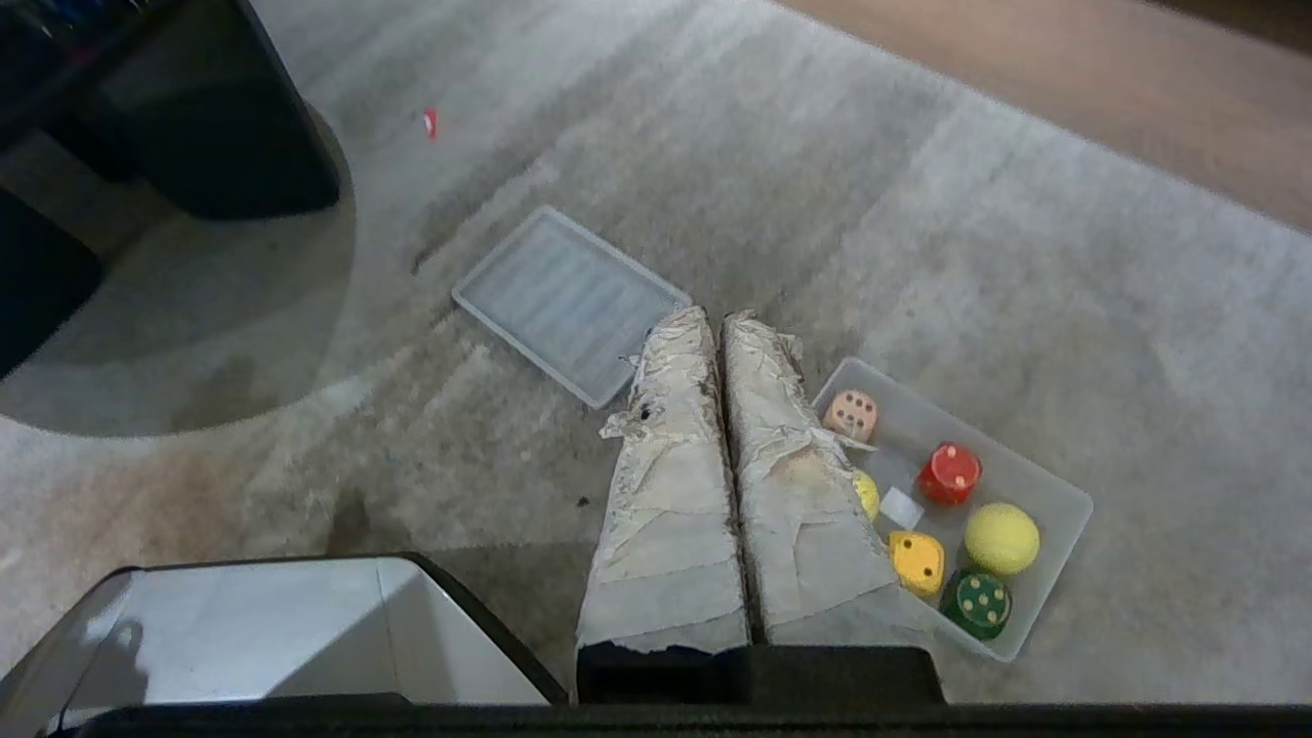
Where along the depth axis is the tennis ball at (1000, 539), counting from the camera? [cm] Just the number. 61.0
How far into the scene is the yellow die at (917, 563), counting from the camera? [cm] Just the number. 61.0
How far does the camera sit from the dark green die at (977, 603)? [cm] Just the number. 59.3
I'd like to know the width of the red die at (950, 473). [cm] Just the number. 5.0
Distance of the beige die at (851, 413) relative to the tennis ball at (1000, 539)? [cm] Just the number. 18.0
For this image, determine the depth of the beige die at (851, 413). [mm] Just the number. 684
